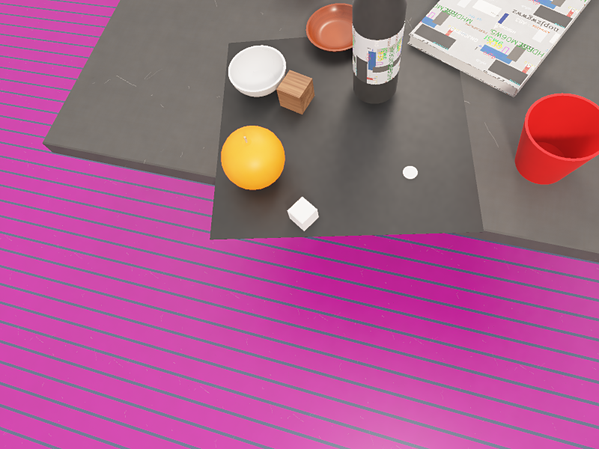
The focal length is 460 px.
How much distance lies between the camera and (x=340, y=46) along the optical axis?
0.661m

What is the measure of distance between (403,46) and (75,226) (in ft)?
3.592

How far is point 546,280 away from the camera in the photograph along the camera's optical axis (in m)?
1.125

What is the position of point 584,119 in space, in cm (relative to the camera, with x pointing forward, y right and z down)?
(51.1, 32.0, -11.8)

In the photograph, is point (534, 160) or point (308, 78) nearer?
point (534, 160)

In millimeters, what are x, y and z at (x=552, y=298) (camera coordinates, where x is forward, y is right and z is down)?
(1107, 616, 179)

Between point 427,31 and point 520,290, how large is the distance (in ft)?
2.452

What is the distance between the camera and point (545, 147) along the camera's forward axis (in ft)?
1.845

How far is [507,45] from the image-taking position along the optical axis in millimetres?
611

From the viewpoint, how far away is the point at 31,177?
1428mm

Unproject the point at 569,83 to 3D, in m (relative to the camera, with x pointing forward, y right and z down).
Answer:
(0.598, 0.354, -0.185)

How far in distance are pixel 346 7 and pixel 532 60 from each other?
270 mm

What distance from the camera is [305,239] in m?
1.241

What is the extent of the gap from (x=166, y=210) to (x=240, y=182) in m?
0.840

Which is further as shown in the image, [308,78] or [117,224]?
[117,224]

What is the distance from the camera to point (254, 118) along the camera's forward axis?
0.635 metres

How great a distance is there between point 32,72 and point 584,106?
1.716m

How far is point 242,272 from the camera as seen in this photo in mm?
1225

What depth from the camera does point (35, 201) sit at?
139.1 cm

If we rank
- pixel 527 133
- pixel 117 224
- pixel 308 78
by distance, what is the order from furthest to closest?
pixel 117 224
pixel 308 78
pixel 527 133

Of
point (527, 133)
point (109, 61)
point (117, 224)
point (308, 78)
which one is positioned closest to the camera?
point (527, 133)

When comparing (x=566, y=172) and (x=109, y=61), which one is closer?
(x=566, y=172)

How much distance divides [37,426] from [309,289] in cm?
75.8
